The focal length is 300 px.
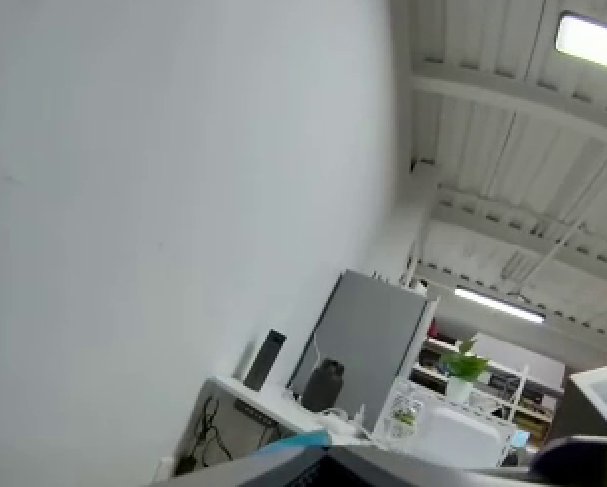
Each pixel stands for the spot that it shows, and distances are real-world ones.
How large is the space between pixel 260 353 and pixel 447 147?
2175 mm

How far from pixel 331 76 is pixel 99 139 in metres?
0.808

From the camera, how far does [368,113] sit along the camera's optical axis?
1.367m

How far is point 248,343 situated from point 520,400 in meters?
3.774

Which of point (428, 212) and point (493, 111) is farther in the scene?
point (428, 212)

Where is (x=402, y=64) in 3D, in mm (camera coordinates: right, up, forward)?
(535, 1024, 1552)

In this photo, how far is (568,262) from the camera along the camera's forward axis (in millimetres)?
2206

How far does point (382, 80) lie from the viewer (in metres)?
1.394

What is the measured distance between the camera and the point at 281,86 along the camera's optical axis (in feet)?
2.678

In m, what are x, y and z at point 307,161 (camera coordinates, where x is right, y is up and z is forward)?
(0.013, 0.287, 1.042)

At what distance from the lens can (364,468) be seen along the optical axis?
0.079m

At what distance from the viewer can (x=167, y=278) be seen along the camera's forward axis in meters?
0.654

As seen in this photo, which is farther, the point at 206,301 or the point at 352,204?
the point at 352,204

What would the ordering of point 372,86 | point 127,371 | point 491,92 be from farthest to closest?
point 491,92, point 372,86, point 127,371

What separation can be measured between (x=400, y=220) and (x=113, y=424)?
2.206 meters

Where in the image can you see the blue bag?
[301, 442]

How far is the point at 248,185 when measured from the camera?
82.0 cm

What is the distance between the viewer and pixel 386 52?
4.381ft
